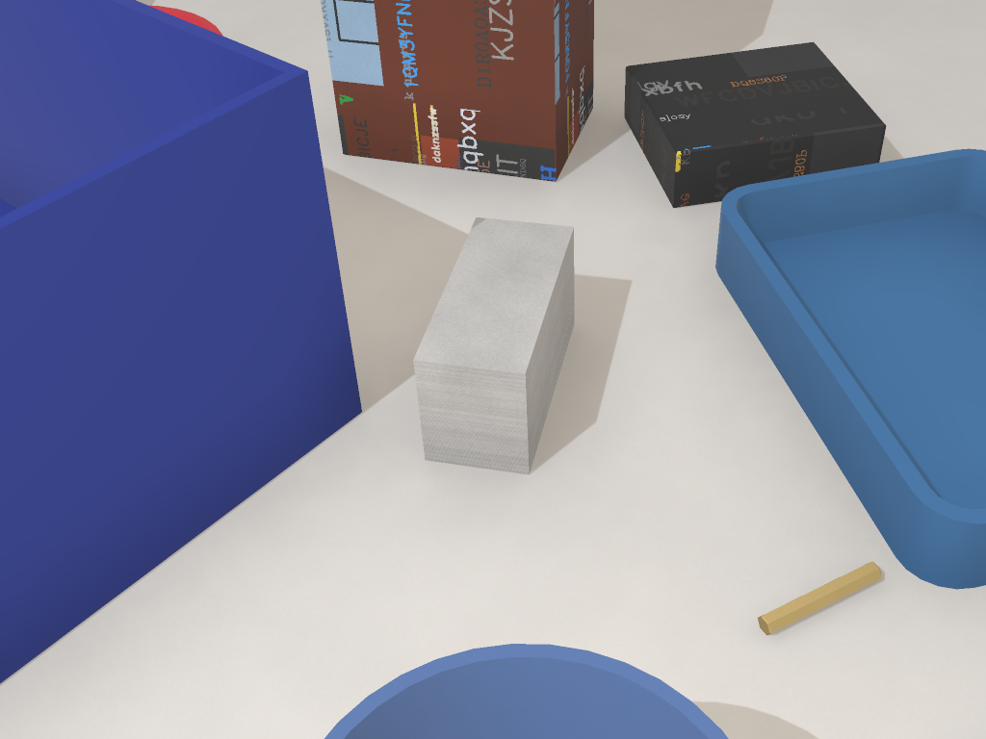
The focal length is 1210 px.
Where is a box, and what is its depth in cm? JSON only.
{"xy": [747, 120], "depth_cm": 46.7}
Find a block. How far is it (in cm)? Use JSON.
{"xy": [497, 345], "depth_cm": 34.8}
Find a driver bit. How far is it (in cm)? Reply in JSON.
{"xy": [819, 598], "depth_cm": 31.9}
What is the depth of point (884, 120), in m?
0.512
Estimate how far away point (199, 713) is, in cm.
30.7
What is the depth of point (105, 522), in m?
0.321
